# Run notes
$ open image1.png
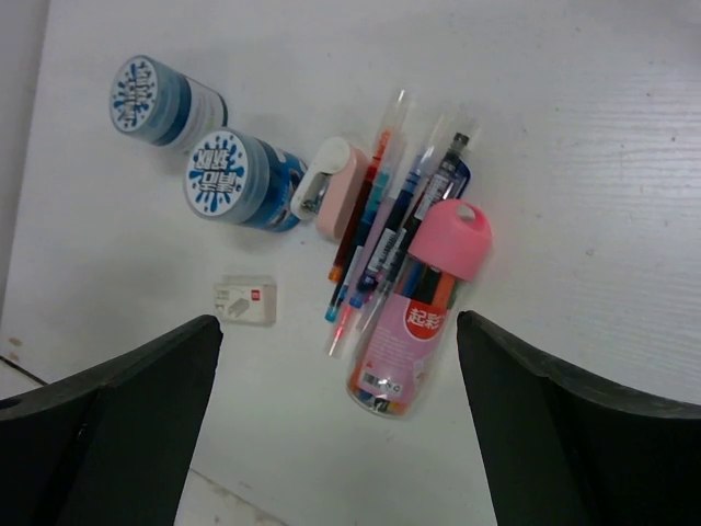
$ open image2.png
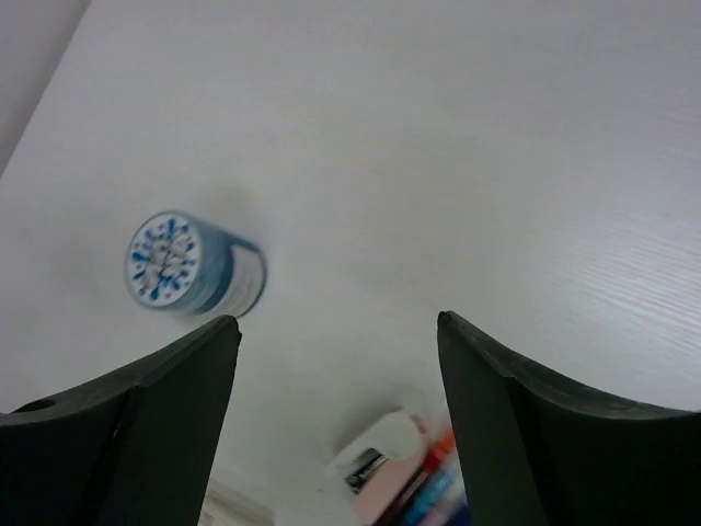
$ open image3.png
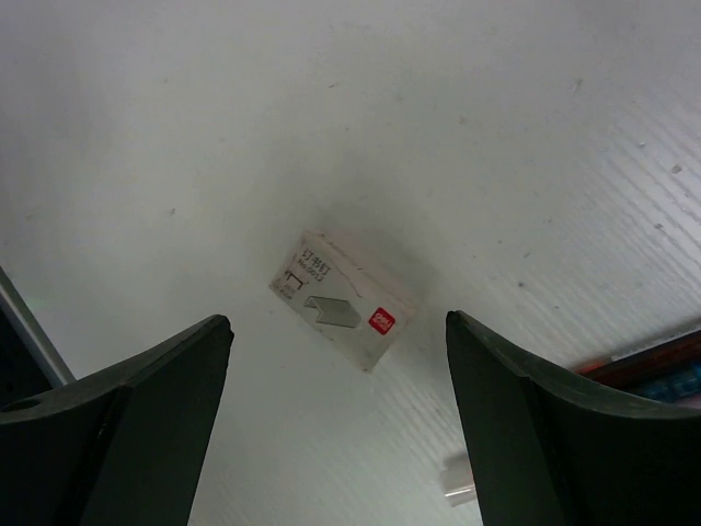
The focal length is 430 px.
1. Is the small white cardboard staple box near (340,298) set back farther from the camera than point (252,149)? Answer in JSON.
{"estimate": false}
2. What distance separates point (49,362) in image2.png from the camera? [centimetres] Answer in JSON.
{"estimate_cm": 37.7}
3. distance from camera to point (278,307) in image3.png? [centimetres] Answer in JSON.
{"estimate_cm": 19.4}
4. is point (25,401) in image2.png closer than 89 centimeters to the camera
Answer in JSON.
{"estimate": true}
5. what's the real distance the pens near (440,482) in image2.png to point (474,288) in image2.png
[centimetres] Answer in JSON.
{"estimate_cm": 11.4}
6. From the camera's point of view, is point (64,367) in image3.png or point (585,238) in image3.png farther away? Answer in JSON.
{"estimate": "point (64,367) in image3.png"}
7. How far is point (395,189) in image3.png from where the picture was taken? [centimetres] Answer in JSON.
{"estimate_cm": 17.2}
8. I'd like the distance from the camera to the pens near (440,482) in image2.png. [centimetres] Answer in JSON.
{"estimate_cm": 24.4}
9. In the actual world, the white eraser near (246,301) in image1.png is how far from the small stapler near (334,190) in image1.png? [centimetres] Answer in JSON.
{"estimate_cm": 11.3}
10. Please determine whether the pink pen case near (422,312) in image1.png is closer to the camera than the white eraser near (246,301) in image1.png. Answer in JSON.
{"estimate": true}
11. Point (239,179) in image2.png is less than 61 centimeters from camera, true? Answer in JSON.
{"estimate": true}
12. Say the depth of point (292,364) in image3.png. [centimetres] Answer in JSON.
{"estimate_cm": 19.3}
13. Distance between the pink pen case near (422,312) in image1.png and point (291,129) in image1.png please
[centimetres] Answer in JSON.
{"estimate_cm": 18.9}
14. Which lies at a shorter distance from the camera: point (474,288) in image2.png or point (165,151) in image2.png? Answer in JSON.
{"estimate": "point (474,288) in image2.png"}
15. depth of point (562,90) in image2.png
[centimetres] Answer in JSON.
{"estimate_cm": 27.3}
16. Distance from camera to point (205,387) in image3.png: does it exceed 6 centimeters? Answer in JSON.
{"estimate": true}
